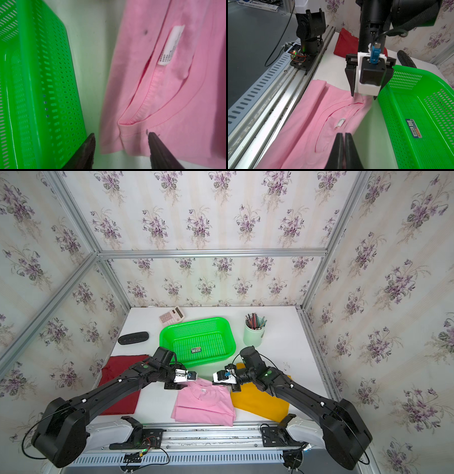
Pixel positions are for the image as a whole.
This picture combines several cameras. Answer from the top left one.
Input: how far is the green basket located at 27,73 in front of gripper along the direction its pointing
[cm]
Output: 2.0 centimeters
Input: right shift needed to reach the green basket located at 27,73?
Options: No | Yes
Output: No
